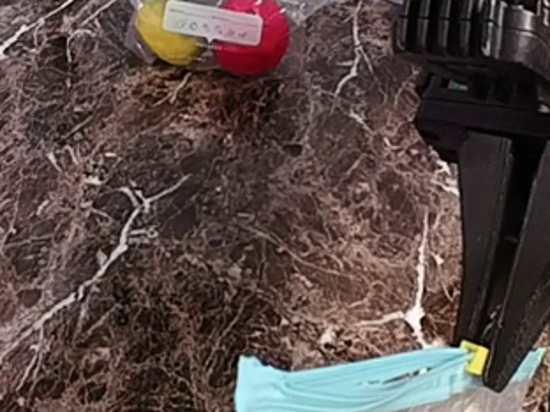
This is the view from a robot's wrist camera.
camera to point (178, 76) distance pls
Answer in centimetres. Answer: around 56.0cm
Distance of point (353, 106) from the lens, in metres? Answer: around 0.561m
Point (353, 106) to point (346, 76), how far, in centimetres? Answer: around 4.5cm
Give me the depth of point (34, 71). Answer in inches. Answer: around 21.3in
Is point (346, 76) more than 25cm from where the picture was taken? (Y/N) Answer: Y
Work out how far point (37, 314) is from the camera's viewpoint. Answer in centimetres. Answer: around 38.6cm
